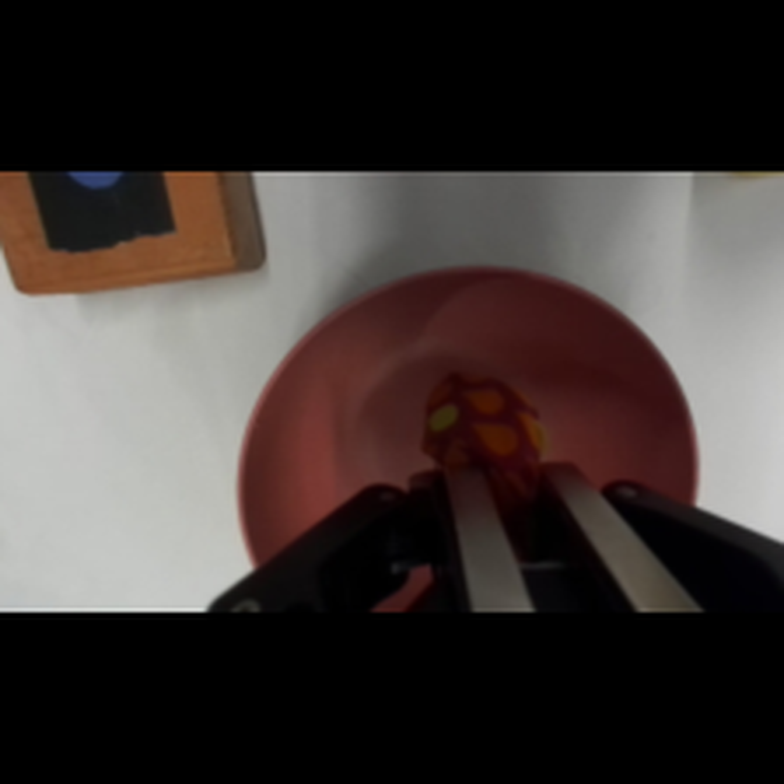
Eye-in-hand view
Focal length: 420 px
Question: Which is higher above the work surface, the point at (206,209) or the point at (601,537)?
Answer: The point at (601,537).

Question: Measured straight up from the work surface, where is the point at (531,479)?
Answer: 102 mm.

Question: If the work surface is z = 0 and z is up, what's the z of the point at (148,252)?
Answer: 38 mm.

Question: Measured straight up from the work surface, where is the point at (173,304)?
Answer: 0 mm.

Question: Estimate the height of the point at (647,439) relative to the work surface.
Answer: 42 mm.

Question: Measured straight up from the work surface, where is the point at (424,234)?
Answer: 0 mm.

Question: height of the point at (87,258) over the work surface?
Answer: 37 mm.

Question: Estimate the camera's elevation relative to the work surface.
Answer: 209 mm.

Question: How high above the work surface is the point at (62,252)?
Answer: 37 mm.

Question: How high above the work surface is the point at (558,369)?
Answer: 17 mm.

